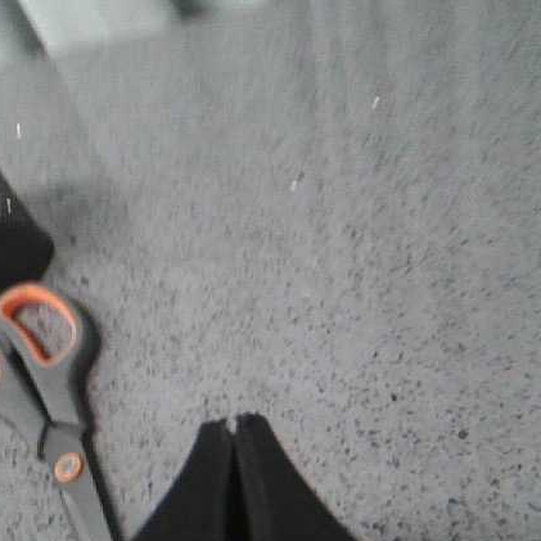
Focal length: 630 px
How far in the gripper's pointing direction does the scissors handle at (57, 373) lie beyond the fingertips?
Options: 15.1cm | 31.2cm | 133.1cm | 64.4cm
15.1cm
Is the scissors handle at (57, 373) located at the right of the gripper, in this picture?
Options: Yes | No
No
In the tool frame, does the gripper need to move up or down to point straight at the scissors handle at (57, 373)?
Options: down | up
down
